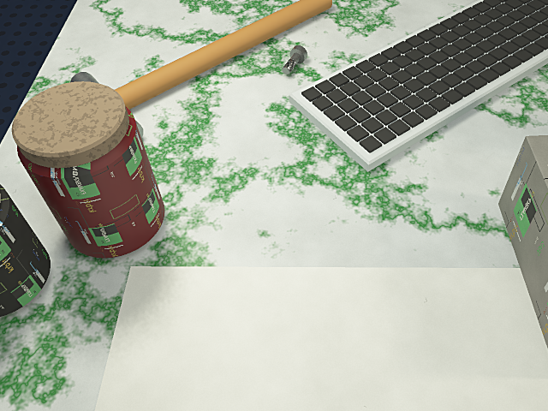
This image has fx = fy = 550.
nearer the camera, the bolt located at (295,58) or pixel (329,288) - pixel (329,288)
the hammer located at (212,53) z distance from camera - 63.3 cm
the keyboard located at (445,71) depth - 60.0 cm
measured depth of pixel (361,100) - 57.7 cm
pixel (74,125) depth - 41.0 cm
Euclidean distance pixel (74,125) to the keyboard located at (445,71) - 39.4 cm
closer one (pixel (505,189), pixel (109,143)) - pixel (109,143)
